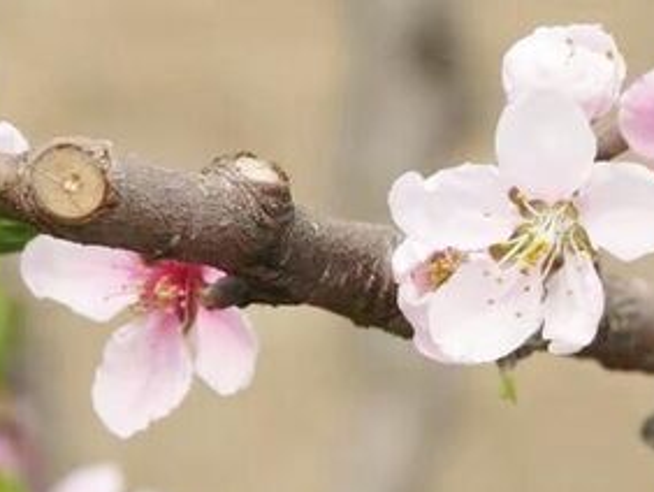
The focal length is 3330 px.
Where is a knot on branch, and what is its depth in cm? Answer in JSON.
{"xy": [68, 182], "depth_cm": 42.4}
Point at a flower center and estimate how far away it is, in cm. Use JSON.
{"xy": [543, 235], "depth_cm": 45.9}
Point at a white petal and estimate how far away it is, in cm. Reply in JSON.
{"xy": [455, 207], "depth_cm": 45.2}
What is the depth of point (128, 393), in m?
0.488
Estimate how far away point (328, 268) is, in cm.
46.5
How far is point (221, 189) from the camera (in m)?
0.446
